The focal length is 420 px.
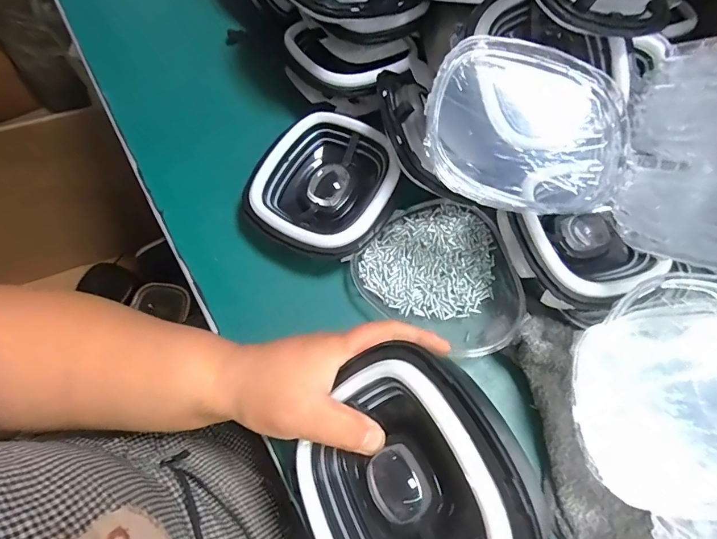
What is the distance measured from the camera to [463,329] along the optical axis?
367mm

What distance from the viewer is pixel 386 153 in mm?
370

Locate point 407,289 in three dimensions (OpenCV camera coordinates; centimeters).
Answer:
(4.4, 1.7, 37.1)

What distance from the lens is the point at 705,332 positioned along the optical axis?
295 mm

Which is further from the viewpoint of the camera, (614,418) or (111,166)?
(111,166)

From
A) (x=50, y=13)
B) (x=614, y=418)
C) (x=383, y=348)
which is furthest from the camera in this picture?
(x=50, y=13)

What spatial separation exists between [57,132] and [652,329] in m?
0.988

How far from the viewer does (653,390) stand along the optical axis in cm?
30.3

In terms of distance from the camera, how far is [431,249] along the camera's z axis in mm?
383

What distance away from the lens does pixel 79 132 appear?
32.28 inches

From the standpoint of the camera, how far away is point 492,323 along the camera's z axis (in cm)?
36.4

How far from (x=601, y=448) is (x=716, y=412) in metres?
0.079

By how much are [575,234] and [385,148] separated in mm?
175

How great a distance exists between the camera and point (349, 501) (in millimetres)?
260

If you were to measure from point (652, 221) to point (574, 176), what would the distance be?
66 millimetres

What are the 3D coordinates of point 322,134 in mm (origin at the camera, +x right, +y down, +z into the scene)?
(-35, -128, 396)

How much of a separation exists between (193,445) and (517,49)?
43.5 centimetres

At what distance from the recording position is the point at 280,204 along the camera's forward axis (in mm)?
385

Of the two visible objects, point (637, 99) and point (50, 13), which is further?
point (50, 13)

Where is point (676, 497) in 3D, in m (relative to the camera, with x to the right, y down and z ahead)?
(0.210, 0.150, 0.279)

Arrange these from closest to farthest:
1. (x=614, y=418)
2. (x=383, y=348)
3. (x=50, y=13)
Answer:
(x=383, y=348) → (x=614, y=418) → (x=50, y=13)

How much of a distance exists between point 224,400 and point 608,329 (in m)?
0.272

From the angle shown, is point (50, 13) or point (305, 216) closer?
point (305, 216)
